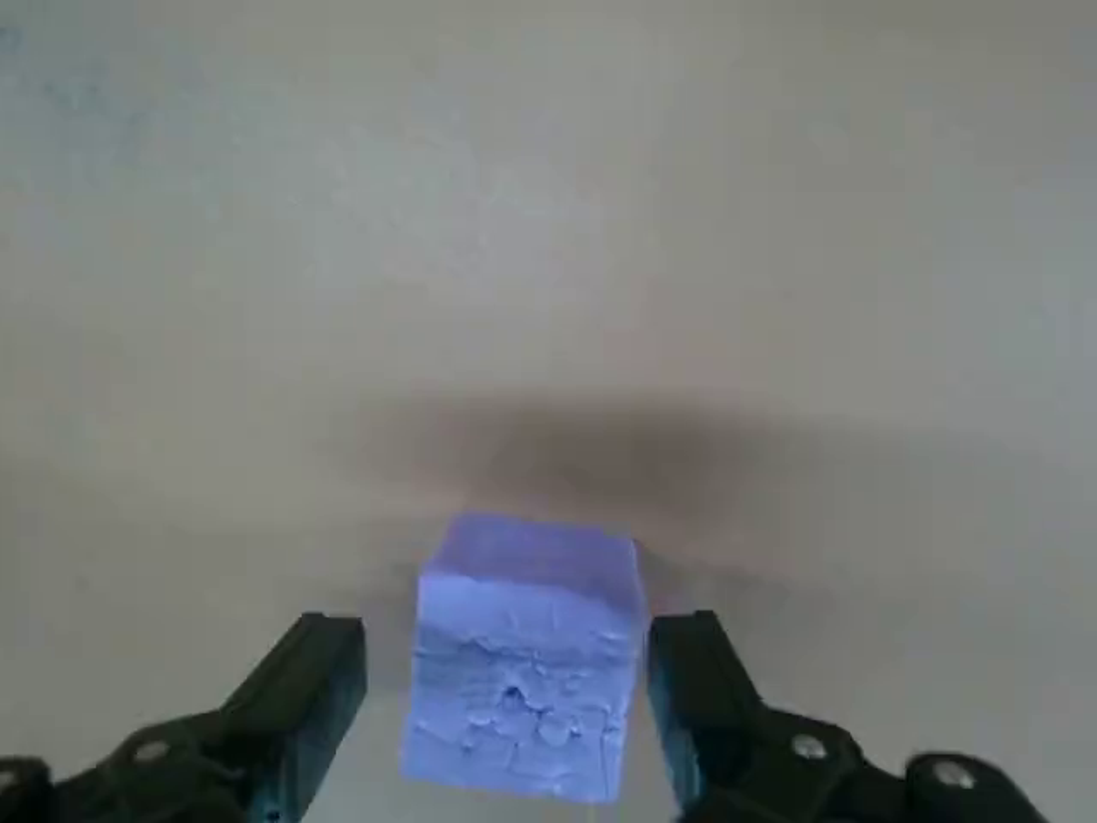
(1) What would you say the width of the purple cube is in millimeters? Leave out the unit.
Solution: 57
